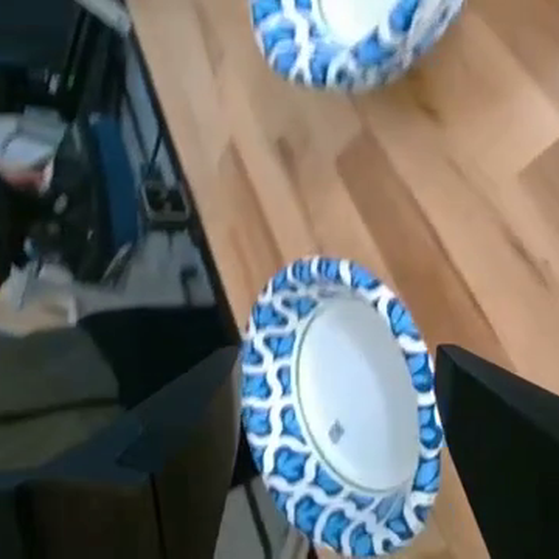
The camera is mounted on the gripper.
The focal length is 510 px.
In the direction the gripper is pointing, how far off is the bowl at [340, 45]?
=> 23.9 centimetres.
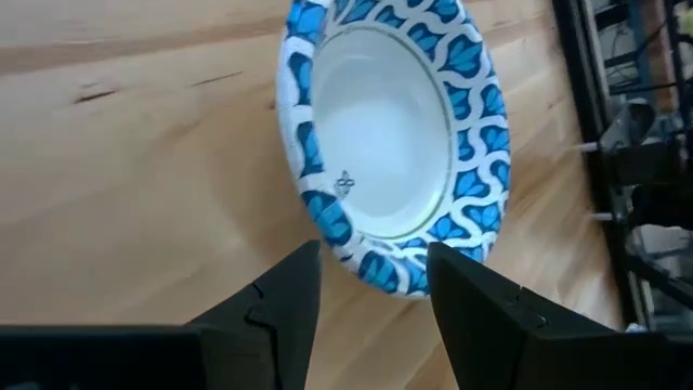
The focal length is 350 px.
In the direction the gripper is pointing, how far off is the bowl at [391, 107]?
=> 13.9 centimetres.
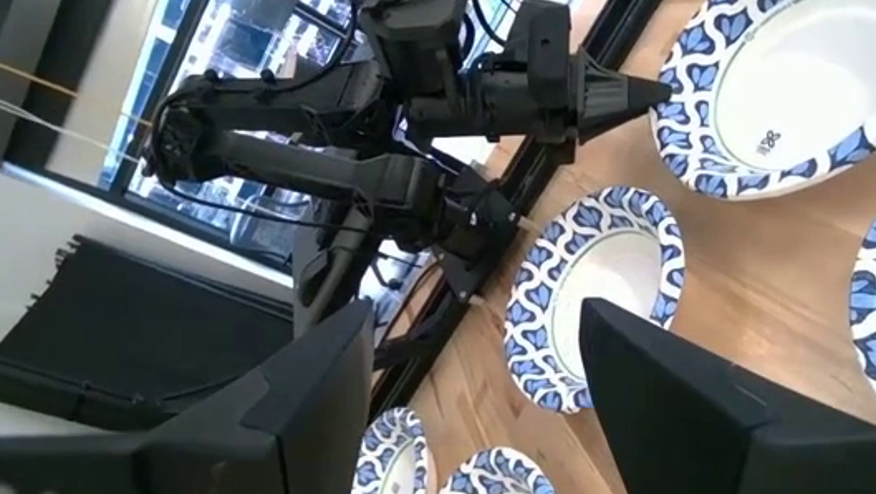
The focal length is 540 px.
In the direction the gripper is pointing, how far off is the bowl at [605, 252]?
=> 32.7 centimetres.
